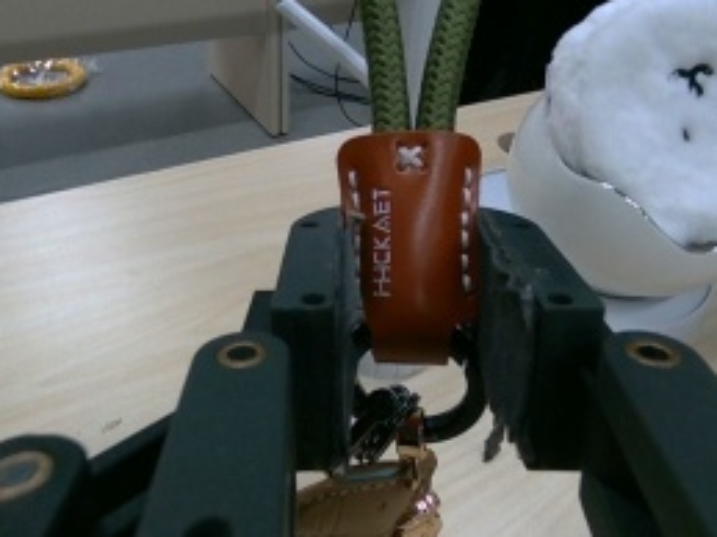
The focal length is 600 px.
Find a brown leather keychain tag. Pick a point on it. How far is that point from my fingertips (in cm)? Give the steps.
Where the fingertips would meet: pixel (417, 250), depth ≈ 11.2 cm
Brown leather keychain tag: pixel (408, 170), depth ≈ 9.9 cm
Ahead = object depth - fingertip depth = 9.9 - 11.2 = -1.3 cm
Right of the fingertips ≈ -0.3 cm
Down from the fingertips ≈ -1.4 cm
Distance = √(ahead² + right² + down²) = √((-1.3)² + (-0.3)² + (-1.4)²) = 1.9 cm
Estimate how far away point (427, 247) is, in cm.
9.7
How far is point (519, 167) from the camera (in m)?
0.32
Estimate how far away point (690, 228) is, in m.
0.27
